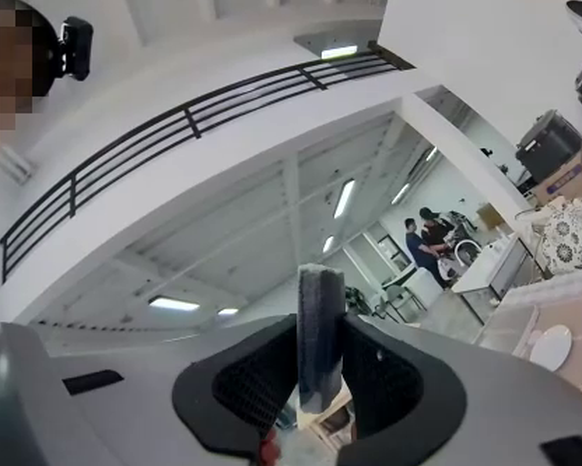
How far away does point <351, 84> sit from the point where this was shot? 1872 millimetres.
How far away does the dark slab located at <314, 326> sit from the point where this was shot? 87 millimetres.
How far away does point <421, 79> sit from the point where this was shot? 1959 millimetres.
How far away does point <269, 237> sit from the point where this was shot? 3348 millimetres.
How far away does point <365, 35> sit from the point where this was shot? 3287 millimetres.
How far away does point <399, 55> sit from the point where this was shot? 2167 millimetres.
